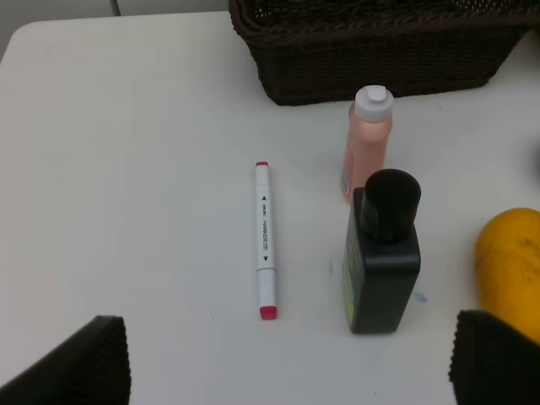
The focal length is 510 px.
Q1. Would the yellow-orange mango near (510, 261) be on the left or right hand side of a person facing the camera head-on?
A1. left

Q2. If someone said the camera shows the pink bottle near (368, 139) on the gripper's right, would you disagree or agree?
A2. agree

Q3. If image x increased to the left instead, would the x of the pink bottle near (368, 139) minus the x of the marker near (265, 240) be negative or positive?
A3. negative

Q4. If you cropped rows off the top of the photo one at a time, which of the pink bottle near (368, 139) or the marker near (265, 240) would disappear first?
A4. the pink bottle

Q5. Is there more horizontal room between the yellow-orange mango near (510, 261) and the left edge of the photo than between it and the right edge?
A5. yes

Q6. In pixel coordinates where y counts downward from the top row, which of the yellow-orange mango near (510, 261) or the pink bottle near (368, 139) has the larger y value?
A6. the yellow-orange mango

